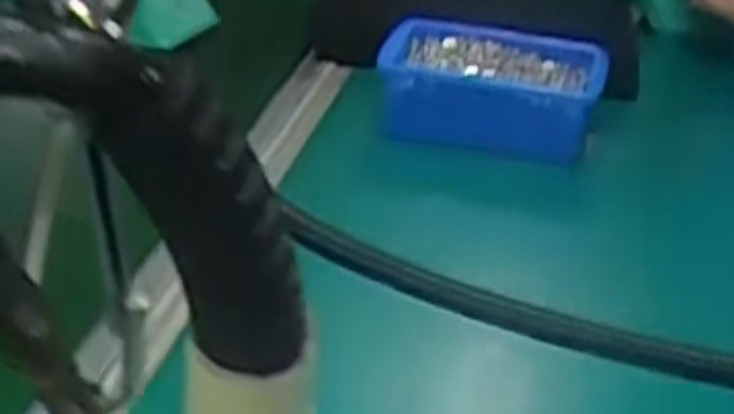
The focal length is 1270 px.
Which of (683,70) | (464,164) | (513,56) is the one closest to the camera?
(464,164)

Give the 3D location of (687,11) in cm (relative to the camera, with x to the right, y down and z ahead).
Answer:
(27.0, -16.5, 106.6)

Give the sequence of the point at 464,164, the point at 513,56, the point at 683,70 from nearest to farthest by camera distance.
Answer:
the point at 464,164 < the point at 513,56 < the point at 683,70

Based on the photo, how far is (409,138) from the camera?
2.752ft

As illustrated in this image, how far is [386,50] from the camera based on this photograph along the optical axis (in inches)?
34.32

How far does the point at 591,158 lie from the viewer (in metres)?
0.868

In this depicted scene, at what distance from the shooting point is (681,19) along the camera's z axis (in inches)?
42.12

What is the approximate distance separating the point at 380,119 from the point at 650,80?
230 mm

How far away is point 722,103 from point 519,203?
25.6cm

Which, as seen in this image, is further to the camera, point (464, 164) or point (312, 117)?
point (312, 117)

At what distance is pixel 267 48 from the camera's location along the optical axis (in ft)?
3.422

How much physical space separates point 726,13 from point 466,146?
13.80 inches

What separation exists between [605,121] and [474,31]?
11.3 cm

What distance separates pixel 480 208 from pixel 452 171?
0.032 metres

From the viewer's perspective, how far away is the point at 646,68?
951 mm

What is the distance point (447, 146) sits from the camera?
2.713 feet

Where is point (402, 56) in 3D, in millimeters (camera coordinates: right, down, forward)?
(25, -102, 876)

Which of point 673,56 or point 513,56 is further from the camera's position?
point 673,56

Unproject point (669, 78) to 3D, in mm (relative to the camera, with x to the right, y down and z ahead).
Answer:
(232, -99, 967)

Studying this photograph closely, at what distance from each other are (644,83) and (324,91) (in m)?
0.242

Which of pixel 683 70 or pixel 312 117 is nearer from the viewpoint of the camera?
pixel 312 117

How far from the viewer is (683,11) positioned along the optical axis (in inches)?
42.23

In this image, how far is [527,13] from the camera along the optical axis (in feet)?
3.662
